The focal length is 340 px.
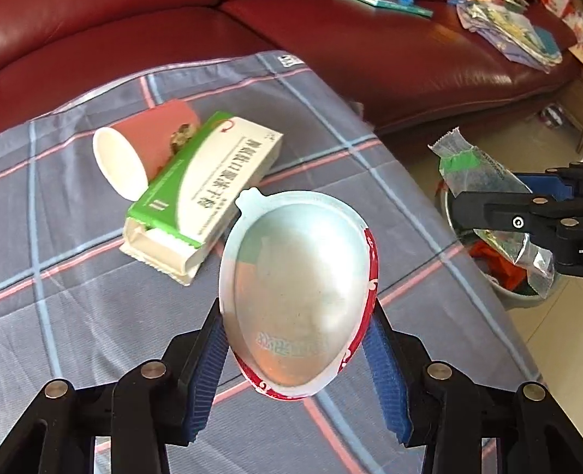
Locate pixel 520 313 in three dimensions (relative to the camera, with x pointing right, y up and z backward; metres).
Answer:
(0.679, -0.233, -0.817)

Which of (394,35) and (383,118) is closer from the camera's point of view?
(383,118)

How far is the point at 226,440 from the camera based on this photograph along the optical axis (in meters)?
0.192

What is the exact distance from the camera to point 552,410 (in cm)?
5.4

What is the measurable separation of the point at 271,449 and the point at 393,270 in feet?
0.573

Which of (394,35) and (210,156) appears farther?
(394,35)

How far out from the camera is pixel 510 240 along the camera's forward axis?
0.486 feet

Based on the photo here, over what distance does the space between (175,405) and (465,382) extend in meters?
0.071

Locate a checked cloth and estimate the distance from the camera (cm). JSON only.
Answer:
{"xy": [30, 306], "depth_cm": 21.5}

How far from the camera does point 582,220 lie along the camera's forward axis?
0.089 m

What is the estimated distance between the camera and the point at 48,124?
324 mm

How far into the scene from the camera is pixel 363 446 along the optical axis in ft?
0.653

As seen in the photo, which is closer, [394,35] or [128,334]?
[128,334]

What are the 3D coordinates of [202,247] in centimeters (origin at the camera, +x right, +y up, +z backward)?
(-6.4, -0.7, -23.8)

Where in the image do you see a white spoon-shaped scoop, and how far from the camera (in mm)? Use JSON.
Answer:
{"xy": [299, 288], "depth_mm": 121}

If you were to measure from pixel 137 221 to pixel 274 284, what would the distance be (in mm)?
166

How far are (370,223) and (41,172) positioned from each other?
350 millimetres

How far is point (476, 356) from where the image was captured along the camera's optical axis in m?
0.242

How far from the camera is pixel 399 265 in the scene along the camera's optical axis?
0.282 metres
